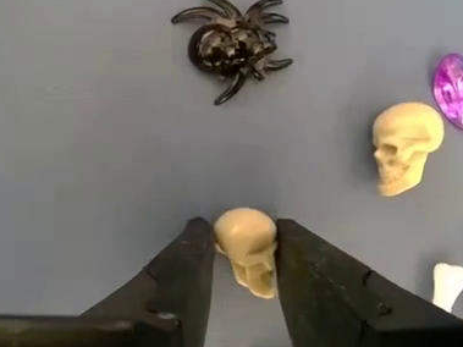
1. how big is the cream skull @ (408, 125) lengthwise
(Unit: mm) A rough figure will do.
Approx. 22 mm
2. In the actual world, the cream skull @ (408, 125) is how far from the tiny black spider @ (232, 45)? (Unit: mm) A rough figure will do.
Approx. 49 mm
